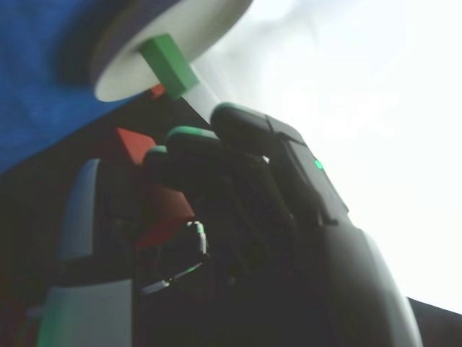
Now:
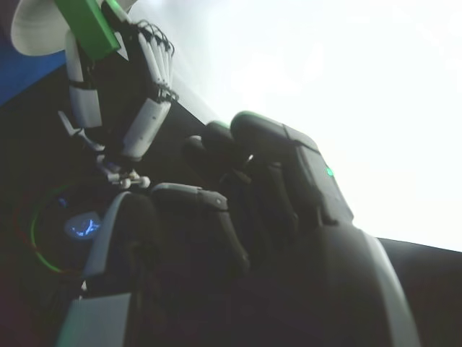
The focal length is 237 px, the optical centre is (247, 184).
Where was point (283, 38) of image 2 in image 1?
[338, 93]
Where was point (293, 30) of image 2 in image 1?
[350, 86]
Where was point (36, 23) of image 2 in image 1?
[117, 72]
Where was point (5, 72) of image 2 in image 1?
[81, 108]
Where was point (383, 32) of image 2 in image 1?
[447, 96]
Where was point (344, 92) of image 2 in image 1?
[398, 148]
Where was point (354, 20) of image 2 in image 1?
[417, 83]
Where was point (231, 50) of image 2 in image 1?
[283, 98]
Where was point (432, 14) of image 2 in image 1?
out of view
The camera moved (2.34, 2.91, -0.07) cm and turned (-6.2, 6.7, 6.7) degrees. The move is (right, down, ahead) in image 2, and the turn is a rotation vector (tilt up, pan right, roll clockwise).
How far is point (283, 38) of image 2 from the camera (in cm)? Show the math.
Same point in image 1: (338, 93)
Lens distortion: small
With the camera's turn undone = (338, 93) rotated by (6.2, -6.7, -6.7) degrees = (298, 57)
Shift in y = 57 - 38 = 19 px
Pixels from centre = 57 - 184 = -127 px
Depth = (focal length * move down - pixels from centre * move ahead) / shift = (237 * 2.91 - (-127) * (-0.07)) / 19 = (689.67 - 8.89) / 19 = 680.78 / 19 = 35.8 cm
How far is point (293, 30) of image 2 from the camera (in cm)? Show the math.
Same point in image 1: (350, 86)
Lens distortion: small
With the camera's turn undone = (350, 86) rotated by (6.2, -6.7, -6.7) degrees = (310, 49)
Shift in y = 49 - 30 = 19 px
Pixels from centre = 49 - 184 = -135 px
Depth = (focal length * move down - pixels from centre * move ahead) / shift = (237 * 2.91 - (-135) * (-0.07)) / 19 = (689.67 - 9.45) / 19 = 680.22 / 19 = 35.8 cm
